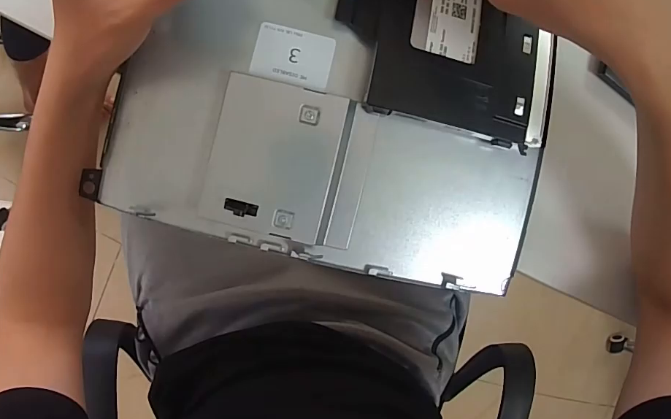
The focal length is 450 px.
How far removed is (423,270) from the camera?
29.6 centimetres

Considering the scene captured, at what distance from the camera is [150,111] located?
264 millimetres

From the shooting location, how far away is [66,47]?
202 mm

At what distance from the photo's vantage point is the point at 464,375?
665 millimetres

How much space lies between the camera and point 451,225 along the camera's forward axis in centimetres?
29.6

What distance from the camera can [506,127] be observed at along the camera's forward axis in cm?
27.1

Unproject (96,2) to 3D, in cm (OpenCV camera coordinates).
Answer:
(-11.7, -10.1, 18.0)

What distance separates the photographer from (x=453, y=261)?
29.8 centimetres

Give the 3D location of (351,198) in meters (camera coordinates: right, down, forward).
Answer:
(0.010, -0.007, 0.277)

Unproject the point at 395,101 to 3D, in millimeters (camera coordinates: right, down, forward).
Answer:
(37, -63, 262)

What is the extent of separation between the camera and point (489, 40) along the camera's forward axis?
265 millimetres

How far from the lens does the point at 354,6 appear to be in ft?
0.852
